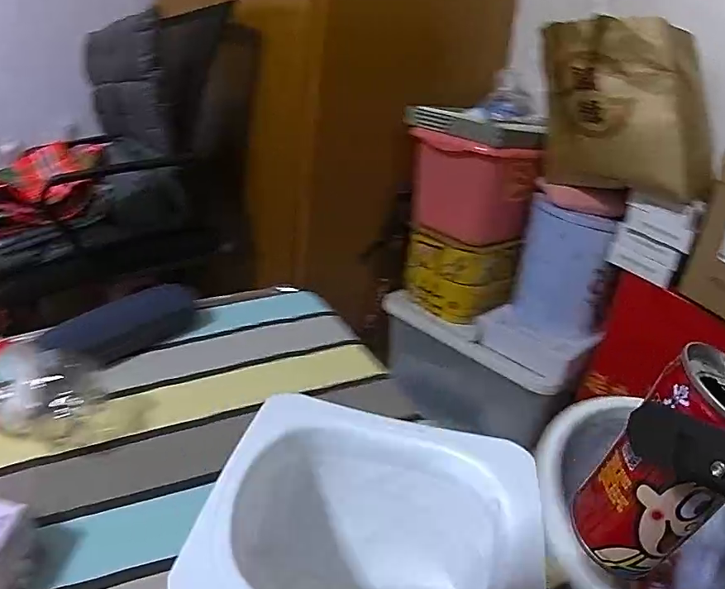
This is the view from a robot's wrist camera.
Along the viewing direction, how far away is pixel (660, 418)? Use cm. That's 13.5 cm.
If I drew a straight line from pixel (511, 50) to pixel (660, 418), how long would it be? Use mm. Estimated: 1161 mm.
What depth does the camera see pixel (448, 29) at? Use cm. It's 94.3 cm away.
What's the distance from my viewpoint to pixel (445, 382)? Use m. About 1.055 m.
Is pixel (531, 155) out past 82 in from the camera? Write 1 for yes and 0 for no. 0
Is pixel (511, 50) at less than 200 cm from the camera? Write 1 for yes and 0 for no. 1
